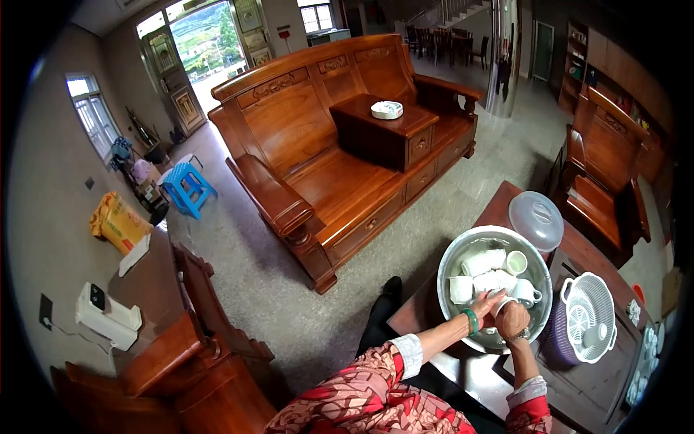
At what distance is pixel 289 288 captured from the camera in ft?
3.960

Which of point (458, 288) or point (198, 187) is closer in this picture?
point (458, 288)

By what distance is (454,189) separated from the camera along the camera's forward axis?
4.767 feet

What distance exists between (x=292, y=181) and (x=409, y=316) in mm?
995

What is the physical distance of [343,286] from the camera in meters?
1.158

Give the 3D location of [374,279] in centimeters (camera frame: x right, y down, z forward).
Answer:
(14.0, 33.9, 116.4)

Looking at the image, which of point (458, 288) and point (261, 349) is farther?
point (261, 349)

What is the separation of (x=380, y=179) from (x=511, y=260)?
2.427 ft

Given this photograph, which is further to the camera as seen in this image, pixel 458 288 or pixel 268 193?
pixel 268 193

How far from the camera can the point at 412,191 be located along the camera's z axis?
1.244 metres

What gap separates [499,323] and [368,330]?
36.2 cm

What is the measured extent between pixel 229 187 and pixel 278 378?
1.702 m

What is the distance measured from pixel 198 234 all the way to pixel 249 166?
1.052 meters

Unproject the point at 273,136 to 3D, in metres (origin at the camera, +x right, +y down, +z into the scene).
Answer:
(-0.407, -0.437, 1.118)

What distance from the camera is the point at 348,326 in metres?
1.046

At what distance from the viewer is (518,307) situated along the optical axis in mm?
332

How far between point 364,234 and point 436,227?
48.1 centimetres

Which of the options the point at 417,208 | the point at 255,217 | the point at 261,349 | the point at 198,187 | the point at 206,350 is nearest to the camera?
the point at 206,350

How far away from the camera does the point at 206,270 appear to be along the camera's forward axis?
1.207m

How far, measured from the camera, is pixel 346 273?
3.916 feet

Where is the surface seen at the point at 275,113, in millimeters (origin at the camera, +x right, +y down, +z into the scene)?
(-394, -563, 1076)

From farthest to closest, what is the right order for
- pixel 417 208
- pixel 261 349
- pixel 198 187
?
pixel 198 187 > pixel 417 208 > pixel 261 349

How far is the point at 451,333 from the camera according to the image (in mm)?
356
